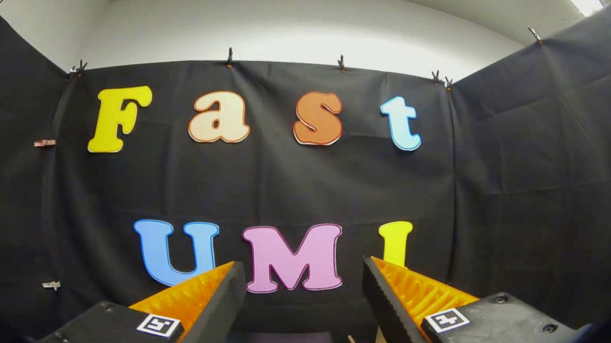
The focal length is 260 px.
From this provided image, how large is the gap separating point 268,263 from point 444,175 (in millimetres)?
883

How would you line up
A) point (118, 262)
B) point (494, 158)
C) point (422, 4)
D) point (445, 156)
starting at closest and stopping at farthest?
point (118, 262)
point (494, 158)
point (445, 156)
point (422, 4)

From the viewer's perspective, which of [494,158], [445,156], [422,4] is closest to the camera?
[494,158]

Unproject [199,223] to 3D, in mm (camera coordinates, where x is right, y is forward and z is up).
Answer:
(-366, 819, -209)

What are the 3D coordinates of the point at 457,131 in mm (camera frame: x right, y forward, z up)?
(780, 1138, 222)

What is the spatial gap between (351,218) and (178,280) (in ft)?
2.27

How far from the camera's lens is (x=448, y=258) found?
998 mm

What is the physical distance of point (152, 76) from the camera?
874 millimetres

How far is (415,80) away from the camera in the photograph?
1.17 metres

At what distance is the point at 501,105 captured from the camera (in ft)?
2.98

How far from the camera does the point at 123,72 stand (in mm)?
844

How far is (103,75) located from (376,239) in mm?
1444

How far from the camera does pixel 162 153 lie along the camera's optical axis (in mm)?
833

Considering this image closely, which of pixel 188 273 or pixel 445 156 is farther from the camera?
pixel 445 156

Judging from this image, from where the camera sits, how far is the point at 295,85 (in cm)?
100.7

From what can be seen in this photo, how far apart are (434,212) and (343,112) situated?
0.64 meters

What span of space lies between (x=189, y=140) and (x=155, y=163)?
0.17 metres

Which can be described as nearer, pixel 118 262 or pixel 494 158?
pixel 118 262

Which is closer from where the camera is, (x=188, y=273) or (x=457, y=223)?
(x=188, y=273)

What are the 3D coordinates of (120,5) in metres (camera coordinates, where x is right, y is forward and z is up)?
(-1.255, 0.988, 1.243)

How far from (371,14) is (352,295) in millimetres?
1783

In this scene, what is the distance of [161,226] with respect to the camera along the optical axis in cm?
78.4

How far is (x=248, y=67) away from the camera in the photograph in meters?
0.98
